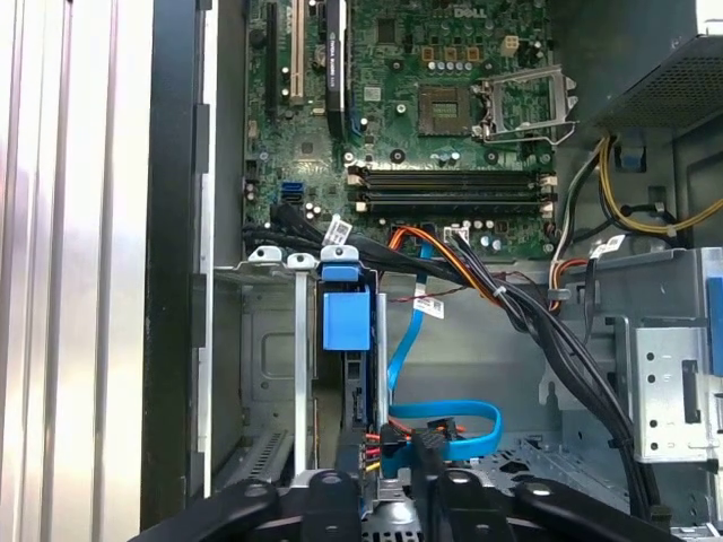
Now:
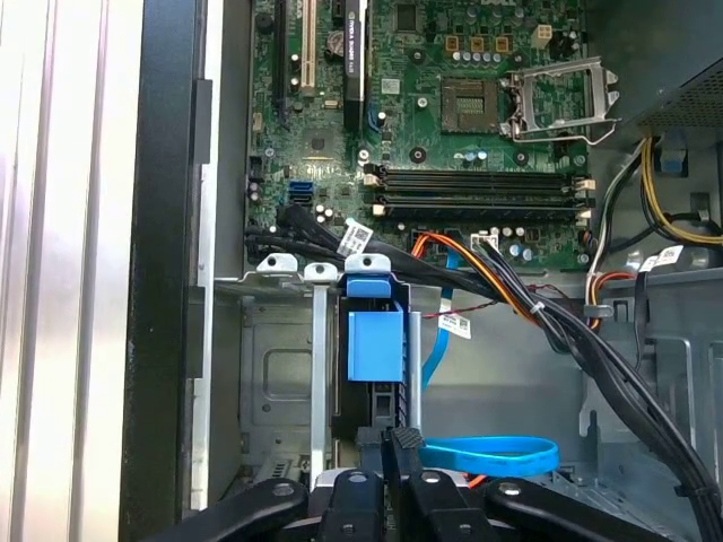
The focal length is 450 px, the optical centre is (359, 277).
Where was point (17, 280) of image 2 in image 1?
[41, 274]
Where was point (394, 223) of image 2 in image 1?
[377, 218]
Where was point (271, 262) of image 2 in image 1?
[260, 253]
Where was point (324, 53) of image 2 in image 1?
[312, 65]
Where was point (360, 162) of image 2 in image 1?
[345, 163]
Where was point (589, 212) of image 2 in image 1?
[551, 206]
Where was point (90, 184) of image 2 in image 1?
[104, 187]
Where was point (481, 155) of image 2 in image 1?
[455, 155]
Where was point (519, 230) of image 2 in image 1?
[488, 223]
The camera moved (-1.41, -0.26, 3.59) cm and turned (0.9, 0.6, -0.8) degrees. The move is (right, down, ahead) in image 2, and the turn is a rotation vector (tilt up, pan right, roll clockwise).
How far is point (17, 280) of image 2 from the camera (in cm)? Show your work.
Match in image 1: (41, 274)
Lens distortion: small
Corrected for the turn = (41, 274) rotated by (-0.9, -0.6, 0.8) degrees = (34, 277)
Shift in x = 34 - 17 = 17 px
Pixels from centre = 34 - 359 = -325 px
Depth = (focal length * move right - pixels from centre * move ahead) / shift = (450 * (-1.41) - (-325) * 3.59) / 17 = (-634.5 - (-1166.75)) / 17 = 532.25 / 17 = 31.3 cm
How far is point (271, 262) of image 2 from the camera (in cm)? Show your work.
Match in image 1: (260, 253)
Lens distortion: small
Corrected for the turn = (260, 253) rotated by (-0.9, -0.6, 0.8) degrees = (255, 259)
Shift in x = 255 - 271 = -16 px
Pixels from centre = 255 - 359 = -104 px
Depth = (focal length * move right - pixels from centre * move ahead) / shift = (450 * (-1.41) - (-104) * 3.59) / (-16) = (-634.5 - (-373.36)) / (-16) = -261.14 / (-16) = 16.3 cm
